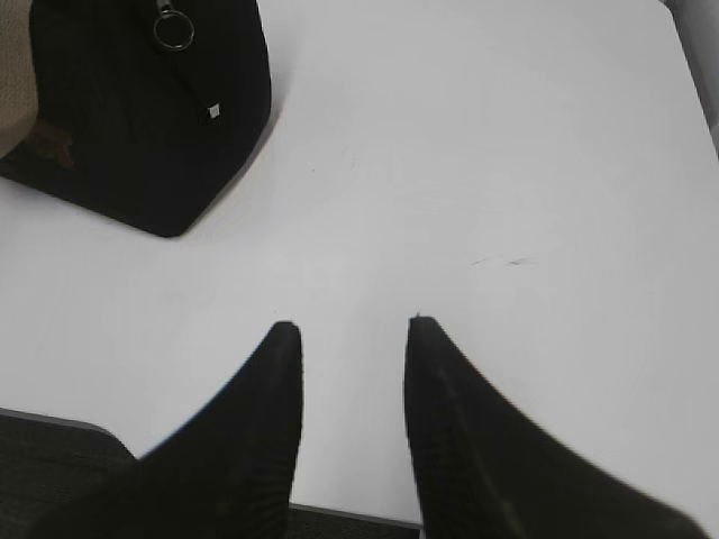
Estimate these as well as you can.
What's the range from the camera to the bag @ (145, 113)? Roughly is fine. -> About 34 cm
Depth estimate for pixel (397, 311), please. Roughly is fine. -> About 38 cm
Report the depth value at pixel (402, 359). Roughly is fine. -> About 36 cm
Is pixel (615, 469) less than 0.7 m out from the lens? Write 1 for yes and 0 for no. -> 1
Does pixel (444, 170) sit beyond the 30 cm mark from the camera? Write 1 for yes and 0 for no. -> 1
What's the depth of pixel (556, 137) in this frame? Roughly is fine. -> About 49 cm
